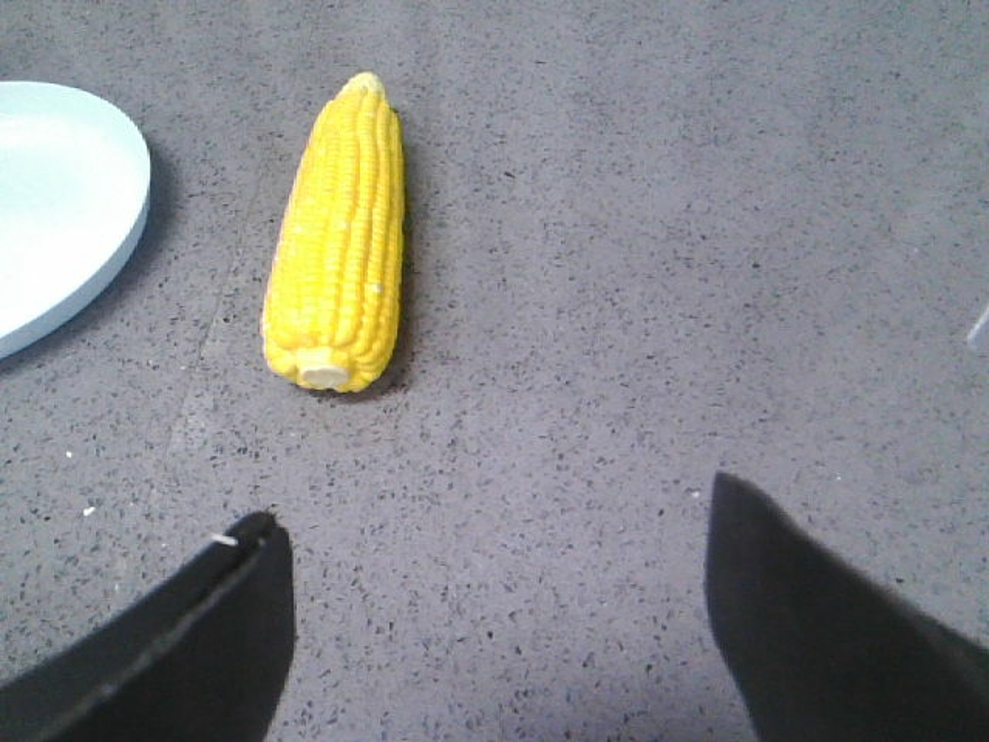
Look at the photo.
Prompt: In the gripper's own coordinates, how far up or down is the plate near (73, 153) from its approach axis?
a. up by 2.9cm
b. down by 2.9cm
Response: a

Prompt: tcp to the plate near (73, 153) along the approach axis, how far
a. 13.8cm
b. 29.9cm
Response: b

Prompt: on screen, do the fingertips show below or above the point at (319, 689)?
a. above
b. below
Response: a

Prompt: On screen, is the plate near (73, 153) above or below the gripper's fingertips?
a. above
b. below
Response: a

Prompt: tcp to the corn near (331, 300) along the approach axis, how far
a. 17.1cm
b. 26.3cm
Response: a

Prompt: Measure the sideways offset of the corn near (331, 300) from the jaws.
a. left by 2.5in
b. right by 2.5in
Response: a

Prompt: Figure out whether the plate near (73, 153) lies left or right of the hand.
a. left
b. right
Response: a

